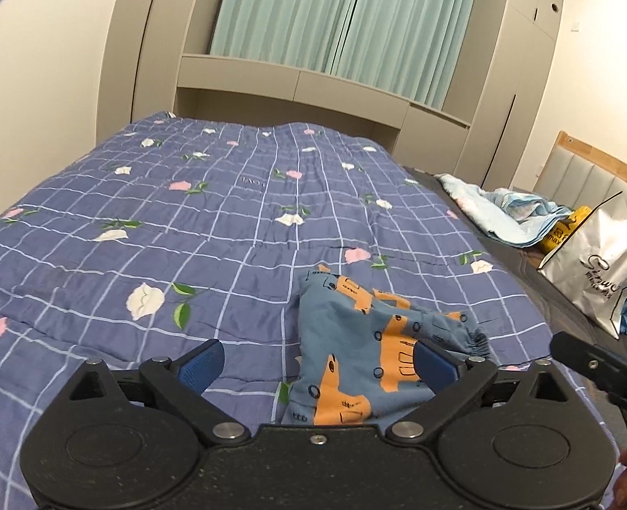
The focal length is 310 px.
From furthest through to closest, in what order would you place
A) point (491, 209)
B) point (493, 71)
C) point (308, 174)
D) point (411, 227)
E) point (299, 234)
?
point (493, 71), point (491, 209), point (308, 174), point (411, 227), point (299, 234)

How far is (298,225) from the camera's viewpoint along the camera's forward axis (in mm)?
494

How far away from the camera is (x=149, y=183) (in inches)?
20.14

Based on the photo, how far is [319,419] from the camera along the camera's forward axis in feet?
0.59

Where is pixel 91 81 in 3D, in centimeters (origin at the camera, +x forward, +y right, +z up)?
(121.5, -130.4, 103.5)

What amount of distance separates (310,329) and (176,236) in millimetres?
257

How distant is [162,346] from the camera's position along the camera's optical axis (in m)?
0.24

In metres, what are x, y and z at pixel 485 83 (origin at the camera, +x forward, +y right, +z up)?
(1.534, 1.111, 1.140)

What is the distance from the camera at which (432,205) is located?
68.5 cm

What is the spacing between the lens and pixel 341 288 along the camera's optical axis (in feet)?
0.96

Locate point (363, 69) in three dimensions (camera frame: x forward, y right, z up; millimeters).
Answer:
(1854, 346, 1322)

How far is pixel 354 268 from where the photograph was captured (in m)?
0.39

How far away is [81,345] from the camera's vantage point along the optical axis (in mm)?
209

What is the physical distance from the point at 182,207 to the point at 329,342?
1.165 ft

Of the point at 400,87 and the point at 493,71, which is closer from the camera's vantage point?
the point at 493,71

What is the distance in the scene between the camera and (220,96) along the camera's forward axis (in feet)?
5.31

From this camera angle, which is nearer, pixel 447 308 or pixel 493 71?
pixel 447 308

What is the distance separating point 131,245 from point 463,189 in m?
1.16

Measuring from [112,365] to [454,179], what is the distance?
4.315ft

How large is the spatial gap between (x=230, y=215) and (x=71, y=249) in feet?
0.84

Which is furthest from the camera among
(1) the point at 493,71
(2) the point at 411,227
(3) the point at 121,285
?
(1) the point at 493,71

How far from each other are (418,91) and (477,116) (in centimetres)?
52.3

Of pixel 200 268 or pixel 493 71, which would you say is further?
pixel 493 71
